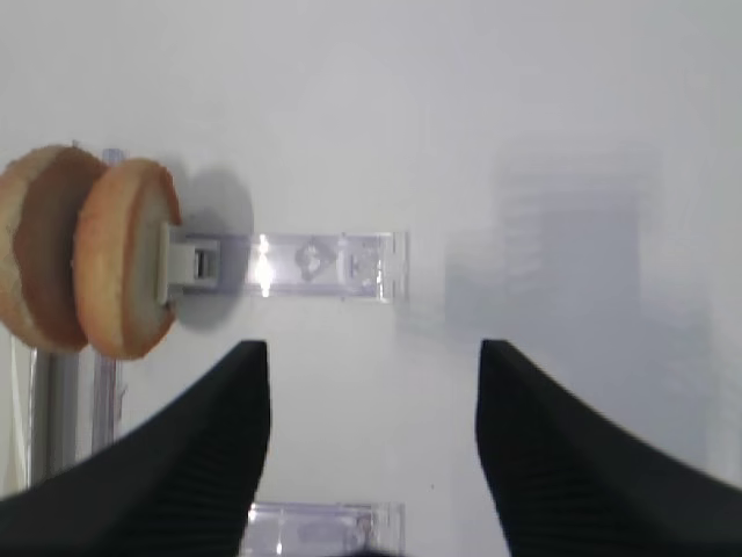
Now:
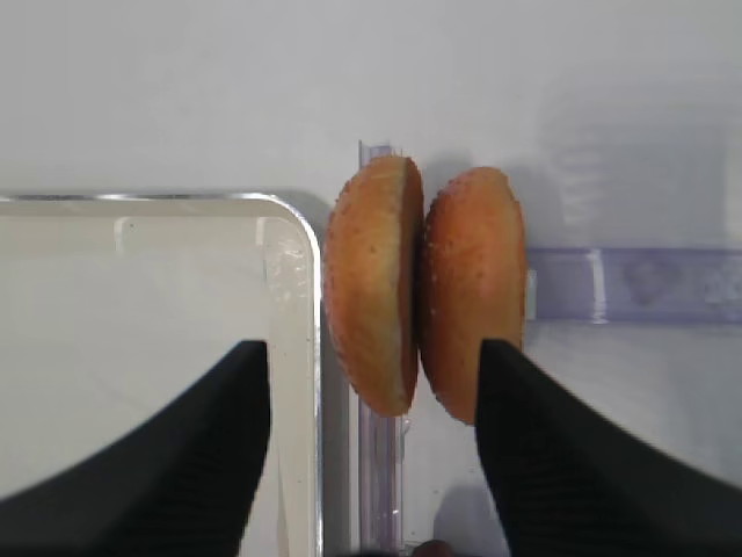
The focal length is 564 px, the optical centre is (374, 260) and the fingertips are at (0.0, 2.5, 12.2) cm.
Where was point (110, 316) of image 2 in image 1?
out of view
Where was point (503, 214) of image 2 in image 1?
[124, 187]
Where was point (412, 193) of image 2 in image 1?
[69, 172]
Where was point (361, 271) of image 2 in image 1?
out of view
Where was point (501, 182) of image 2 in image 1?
[137, 168]
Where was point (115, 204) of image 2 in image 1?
out of view
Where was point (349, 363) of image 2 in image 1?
out of view
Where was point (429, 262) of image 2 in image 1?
[75, 226]
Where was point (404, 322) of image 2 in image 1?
[30, 263]
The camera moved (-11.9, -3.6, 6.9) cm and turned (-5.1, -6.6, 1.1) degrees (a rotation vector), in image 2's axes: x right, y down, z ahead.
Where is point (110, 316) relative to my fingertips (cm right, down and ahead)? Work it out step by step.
Match in image 1: out of view, so can't triangulate
Depth: about 30.0 cm
Right of the camera: about -13.9 cm
Down from the camera: about 2.9 cm
Offset = (right, down, depth) - fingertips = (-13.9, 2.9, 30.0) - (0.0, 2.5, 12.2) = (-13.9, 0.4, 17.8) cm
Between the fingers? no
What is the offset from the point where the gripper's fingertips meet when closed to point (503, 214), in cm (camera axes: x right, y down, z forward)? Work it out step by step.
Match in image 1: (124, 187)
Lens distortion: small
Without the rotation = (124, 187) rotated by (5.1, 6.6, -1.1) degrees = (193, 144)
Parallax in x = 193 - 503 = -310 px
Pixels from centre = 193 - 374 = -181 px
Depth = (focal length * move right - pixels from centre * move ahead) / parallax = (564 * (-11.9) - (-181) * 6.9) / (-310) = (-6711.6 - (-1248.9)) / (-310) = -5462.7 / (-310) = 17.6 cm
Right of the camera = (x - centre x) * depth / focal length = (503 - 374) * 17.6 / 564 = 4.0 cm
Down from the camera = (y - centre y) * depth / focal length = (214 - 260) * 17.6 / 564 = -1.4 cm
Offset = (right, down, depth) - fingertips = (4.0, -1.4, 17.6) - (0.0, 2.5, 12.2) = (4.0, -3.9, 5.4) cm
Between the fingers? no
